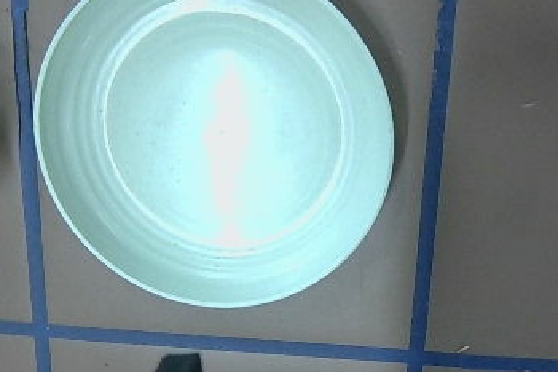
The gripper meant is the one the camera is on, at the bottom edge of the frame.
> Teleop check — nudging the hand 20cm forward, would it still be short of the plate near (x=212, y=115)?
yes
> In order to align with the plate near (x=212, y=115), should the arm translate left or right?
left
